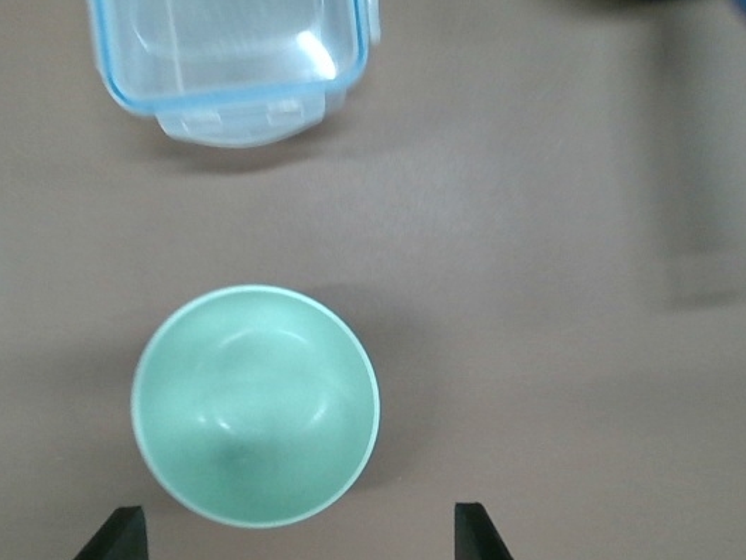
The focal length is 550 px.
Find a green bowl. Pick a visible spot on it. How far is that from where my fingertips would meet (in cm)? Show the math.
Where the fingertips would meet: pixel (301, 516), depth ≈ 16.4 cm
Green bowl: pixel (256, 400), depth ≈ 34.3 cm
Ahead = object depth - fingertip depth = 34.3 - 16.4 = 17.9 cm
Right of the fingertips ≈ -4.0 cm
Down from the fingertips ≈ -0.8 cm
Distance = √(ahead² + right² + down²) = √(17.9² + (-4.0)² + (-0.8)²) = 18.4 cm
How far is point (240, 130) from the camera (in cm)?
27.0
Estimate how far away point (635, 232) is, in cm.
33.6
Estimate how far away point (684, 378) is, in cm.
34.4
